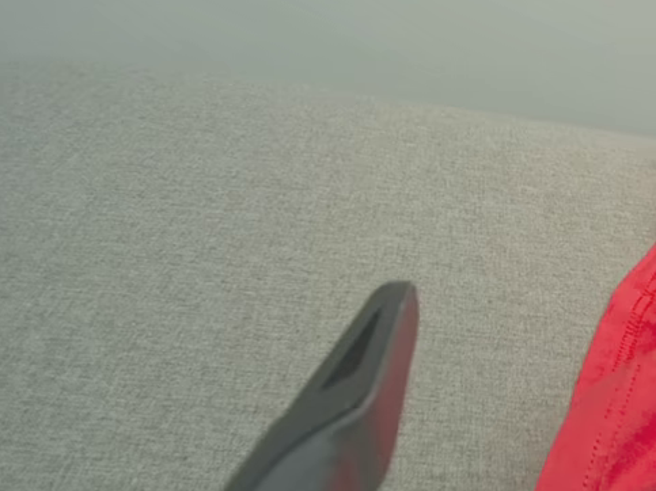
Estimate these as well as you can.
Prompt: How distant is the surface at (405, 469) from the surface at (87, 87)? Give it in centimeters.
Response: 30.2 cm

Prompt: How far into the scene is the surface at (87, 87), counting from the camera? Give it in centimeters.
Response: 41.7 cm

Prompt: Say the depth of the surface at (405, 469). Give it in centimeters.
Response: 20.5 cm

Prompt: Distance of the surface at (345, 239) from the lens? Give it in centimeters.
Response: 29.7 cm

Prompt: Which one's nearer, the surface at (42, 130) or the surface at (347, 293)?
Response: The surface at (347, 293)

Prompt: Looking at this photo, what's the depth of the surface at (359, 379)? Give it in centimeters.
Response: 9.0 cm

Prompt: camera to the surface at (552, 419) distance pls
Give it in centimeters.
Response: 21.6 cm

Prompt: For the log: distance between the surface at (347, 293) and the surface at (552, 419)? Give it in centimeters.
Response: 9.4 cm

